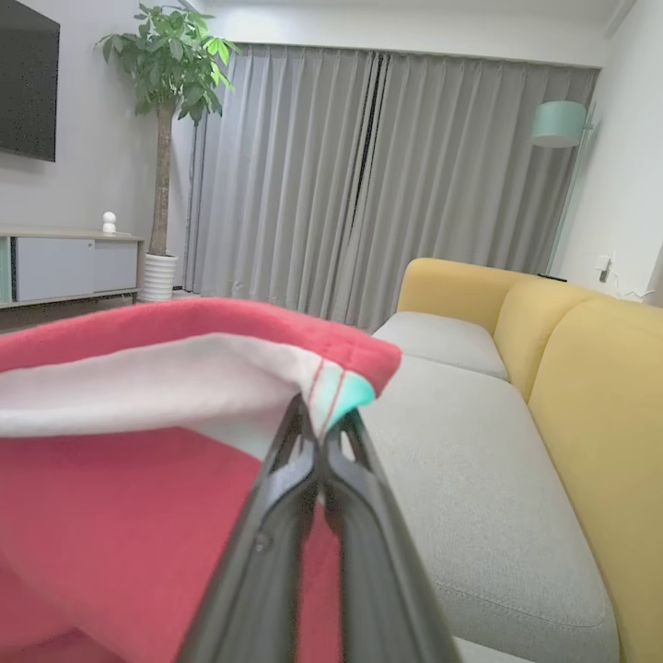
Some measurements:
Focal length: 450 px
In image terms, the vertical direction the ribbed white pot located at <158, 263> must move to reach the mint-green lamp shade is up.
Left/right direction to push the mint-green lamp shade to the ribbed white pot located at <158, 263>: left.
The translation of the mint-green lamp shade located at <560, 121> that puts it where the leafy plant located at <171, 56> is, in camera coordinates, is 233.6cm left, 49.9cm up and 17.2cm forward.
